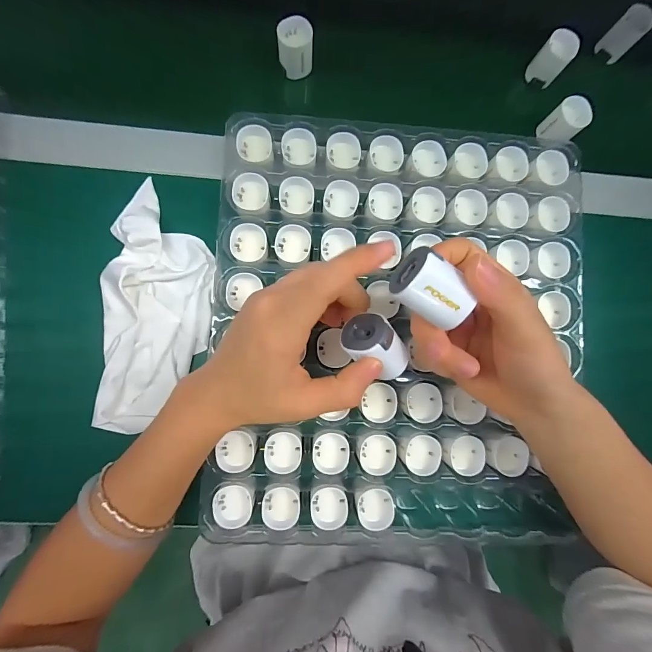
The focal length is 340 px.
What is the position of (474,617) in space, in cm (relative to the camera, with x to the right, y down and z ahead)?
(11.5, 22.6, 26.5)

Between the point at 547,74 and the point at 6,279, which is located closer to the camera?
the point at 6,279

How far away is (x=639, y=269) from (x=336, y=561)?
42.9 centimetres

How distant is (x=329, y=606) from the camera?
0.871 ft

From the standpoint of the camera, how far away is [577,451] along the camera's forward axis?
0.218 metres

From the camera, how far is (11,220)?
29.9 centimetres

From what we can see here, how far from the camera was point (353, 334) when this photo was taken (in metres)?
0.200

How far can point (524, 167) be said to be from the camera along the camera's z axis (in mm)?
286

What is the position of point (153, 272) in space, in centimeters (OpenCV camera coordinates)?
(-14.4, -4.5, 28.4)

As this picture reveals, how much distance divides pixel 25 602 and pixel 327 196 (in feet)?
1.148

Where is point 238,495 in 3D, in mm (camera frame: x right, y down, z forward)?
(-68, 131, 267)

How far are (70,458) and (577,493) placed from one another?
44.5 centimetres

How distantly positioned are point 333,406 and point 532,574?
1.410 feet

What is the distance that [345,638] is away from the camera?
0.233 meters

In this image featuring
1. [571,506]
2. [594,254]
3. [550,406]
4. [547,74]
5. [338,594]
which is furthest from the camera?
[594,254]

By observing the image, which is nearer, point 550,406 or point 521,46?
point 550,406

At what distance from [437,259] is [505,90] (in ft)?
1.226

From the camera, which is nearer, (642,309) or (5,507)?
(5,507)

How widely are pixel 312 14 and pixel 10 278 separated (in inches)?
18.62

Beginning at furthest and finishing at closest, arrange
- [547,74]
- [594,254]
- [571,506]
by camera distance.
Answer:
[594,254] > [547,74] > [571,506]

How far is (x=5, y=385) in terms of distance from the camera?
0.930 ft

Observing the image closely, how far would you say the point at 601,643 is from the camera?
212 millimetres

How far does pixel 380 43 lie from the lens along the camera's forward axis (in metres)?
0.448
